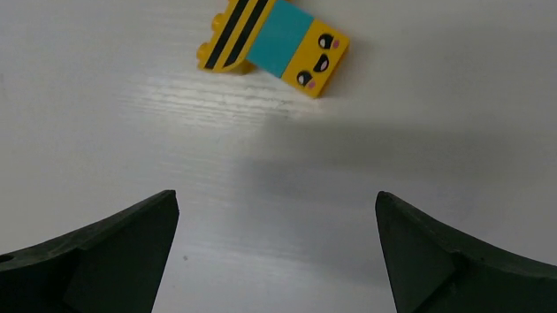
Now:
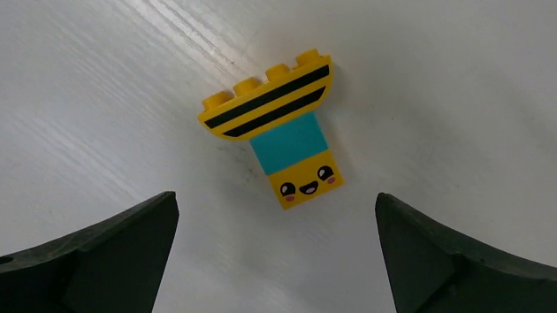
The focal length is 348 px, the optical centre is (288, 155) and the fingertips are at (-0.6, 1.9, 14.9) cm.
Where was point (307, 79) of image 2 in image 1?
out of view
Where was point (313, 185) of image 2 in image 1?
[323, 58]
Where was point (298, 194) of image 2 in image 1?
[316, 76]
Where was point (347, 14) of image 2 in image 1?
out of view
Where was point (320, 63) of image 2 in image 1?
out of view
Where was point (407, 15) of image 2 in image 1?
out of view
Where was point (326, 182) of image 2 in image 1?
[332, 48]
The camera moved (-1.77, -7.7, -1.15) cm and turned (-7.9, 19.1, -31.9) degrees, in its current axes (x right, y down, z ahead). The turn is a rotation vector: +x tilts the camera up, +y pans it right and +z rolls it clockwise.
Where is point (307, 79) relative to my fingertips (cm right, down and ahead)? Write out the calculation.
Same point in image 1: out of view, so can't triangulate
Depth ≈ 15.0 cm
Right of the camera = (x - centre x) × depth / focal length = (307 - 288) × 15.0 / 348 = 0.8 cm
Down from the camera = (y - centre y) × depth / focal length = (79 - 155) × 15.0 / 348 = -3.3 cm
Offset = (right, down, depth) - fingertips = (0.8, -3.3, 15.0) - (-0.6, 1.9, 14.9) = (1.4, -5.2, 0.1) cm
Would the fingertips close on that exact spot? no
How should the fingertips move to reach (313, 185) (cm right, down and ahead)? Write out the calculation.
Same point in image 1: (323, 58)
Lens distortion: small
Without the rotation = (323, 58) rotated by (7.9, -19.1, 31.9) degrees = (273, 9)
Disparity in y = 9 - 185 = -176 px
Pixels from centre = 9 - 155 = -146 px
Depth = (focal length × move down - pixels from centre × move ahead) / disparity = (348 × (-7.7) - (-146) × (-1.15)) / (-176) = (-2679.6 - 167.9) / (-176) = -2847.5 / (-176) = 16.2 cm
Right of the camera = (x - centre x) × depth / focal length = (313 - 288) × 16.2 / 348 = 1.2 cm
Down from the camera = (y - centre y) × depth / focal length = (185 - 155) × 16.2 / 348 = 1.4 cm
Offset = (right, down, depth) - fingertips = (1.2, 1.4, 16.2) - (-0.6, 1.9, 14.9) = (1.8, -0.5, 1.3) cm
Would the fingertips close on that exact spot? maybe
